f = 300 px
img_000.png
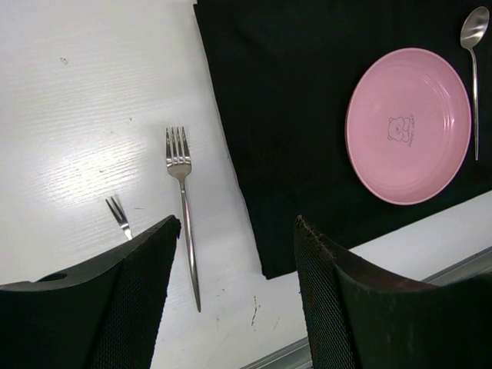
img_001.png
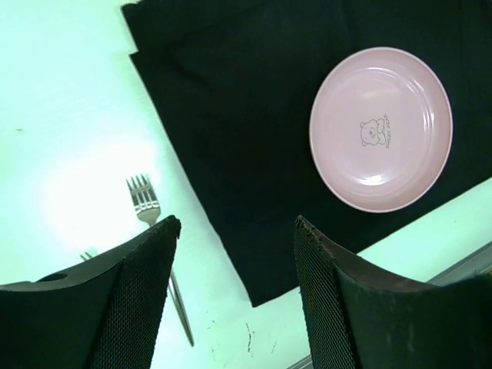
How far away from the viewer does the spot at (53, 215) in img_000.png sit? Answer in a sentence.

The spot at (53, 215) in img_000.png lies at roughly 31.1 centimetres from the camera.

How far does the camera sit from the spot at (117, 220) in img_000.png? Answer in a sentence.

The camera is separated from the spot at (117, 220) in img_000.png by 32.9 centimetres.

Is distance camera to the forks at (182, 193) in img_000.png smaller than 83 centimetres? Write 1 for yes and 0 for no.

1

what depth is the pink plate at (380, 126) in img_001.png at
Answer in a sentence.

The pink plate at (380, 126) in img_001.png appears at a camera distance of 39.2 centimetres.

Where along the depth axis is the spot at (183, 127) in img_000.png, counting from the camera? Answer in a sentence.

Judging by eye, the spot at (183, 127) in img_000.png is 33.7 centimetres from the camera.

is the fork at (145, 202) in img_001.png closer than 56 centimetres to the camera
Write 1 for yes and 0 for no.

1

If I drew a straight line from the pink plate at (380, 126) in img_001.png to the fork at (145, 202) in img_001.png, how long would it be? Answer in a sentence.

The direct distance between the pink plate at (380, 126) in img_001.png and the fork at (145, 202) in img_001.png works out to 31.0 centimetres.

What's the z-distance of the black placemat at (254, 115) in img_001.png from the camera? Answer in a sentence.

Relative to the camera, the black placemat at (254, 115) in img_001.png sits at a depth of 35.6 centimetres.

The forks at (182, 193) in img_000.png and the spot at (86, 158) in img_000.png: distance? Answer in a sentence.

As the crow flies, the forks at (182, 193) in img_000.png to the spot at (86, 158) in img_000.png is 10.6 centimetres.

